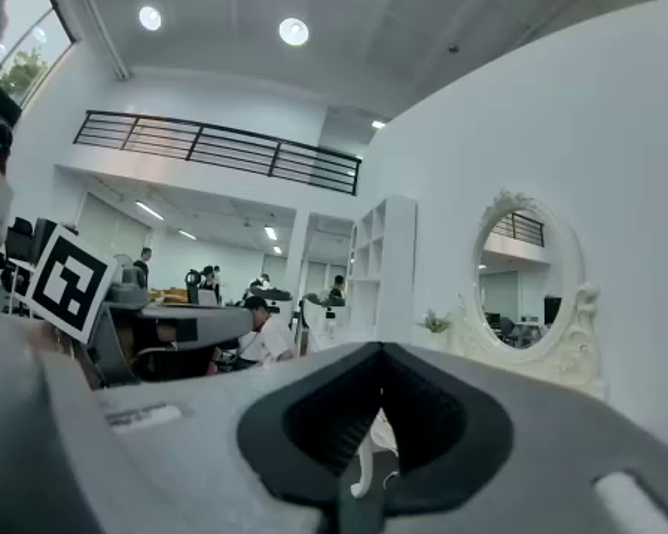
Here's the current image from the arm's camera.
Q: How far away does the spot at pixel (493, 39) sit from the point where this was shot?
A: 2.21 m
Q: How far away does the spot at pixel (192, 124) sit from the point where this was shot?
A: 3.68 m
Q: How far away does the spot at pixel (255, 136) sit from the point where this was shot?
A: 3.87 m
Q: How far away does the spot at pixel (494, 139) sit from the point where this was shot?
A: 0.84 m
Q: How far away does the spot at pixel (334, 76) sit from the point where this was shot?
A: 3.89 m
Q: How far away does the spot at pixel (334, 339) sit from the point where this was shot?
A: 1.87 m
